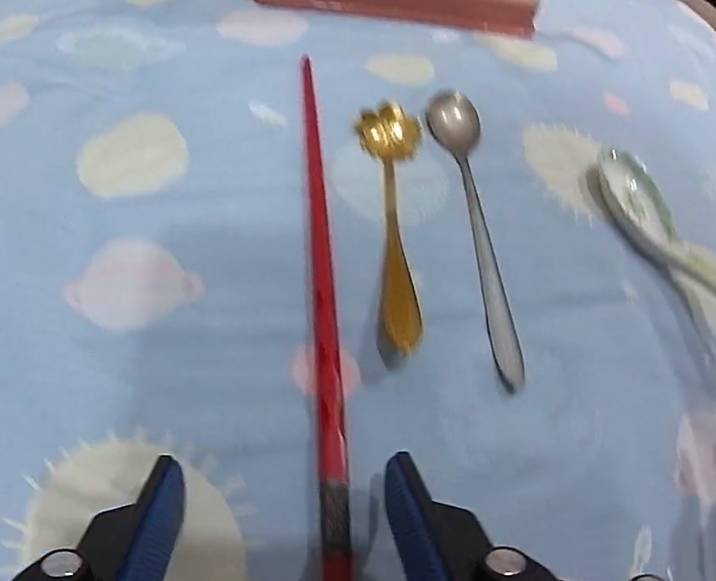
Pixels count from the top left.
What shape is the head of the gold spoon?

It is shaped like a flower with petals.

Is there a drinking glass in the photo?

No, there isn't.

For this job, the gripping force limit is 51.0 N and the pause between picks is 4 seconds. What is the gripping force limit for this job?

51.0 N

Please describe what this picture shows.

A few utensils are laid out on a patterned light blue cloth, with the tips of a gripper showing at the bottom edge.

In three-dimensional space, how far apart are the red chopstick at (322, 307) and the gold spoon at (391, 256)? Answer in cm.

3.2 cm

